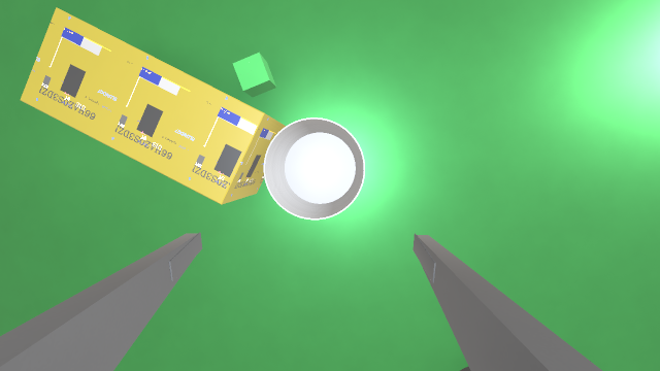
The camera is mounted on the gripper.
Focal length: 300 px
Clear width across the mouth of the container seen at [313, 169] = 9.6 cm
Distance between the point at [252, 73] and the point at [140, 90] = 10.8 cm
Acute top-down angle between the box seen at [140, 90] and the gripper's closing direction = 27 deg
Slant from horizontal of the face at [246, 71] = 0 deg
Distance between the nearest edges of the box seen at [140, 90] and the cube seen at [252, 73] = 1.3 cm
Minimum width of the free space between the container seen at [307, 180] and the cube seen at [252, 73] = 6.1 cm
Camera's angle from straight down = 5 deg
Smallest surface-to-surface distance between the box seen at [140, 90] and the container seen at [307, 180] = 0.5 cm
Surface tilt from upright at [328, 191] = 90 deg
